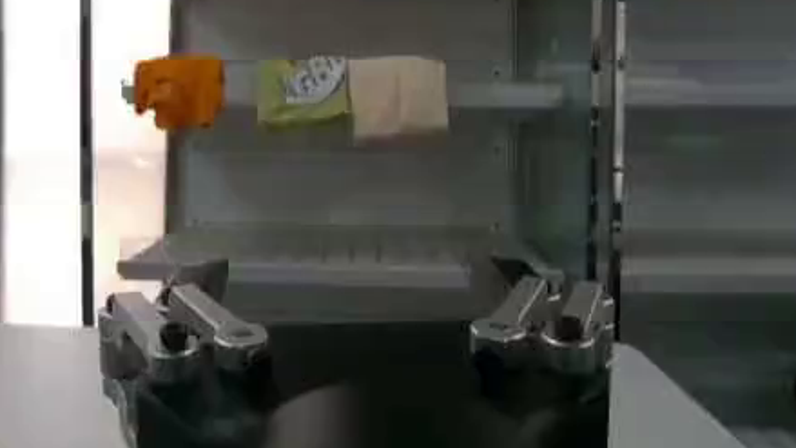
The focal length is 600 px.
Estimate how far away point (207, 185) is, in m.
1.59
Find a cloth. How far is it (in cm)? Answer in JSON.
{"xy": [396, 82], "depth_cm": 119.2}
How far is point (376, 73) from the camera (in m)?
1.20
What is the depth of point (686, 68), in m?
1.50
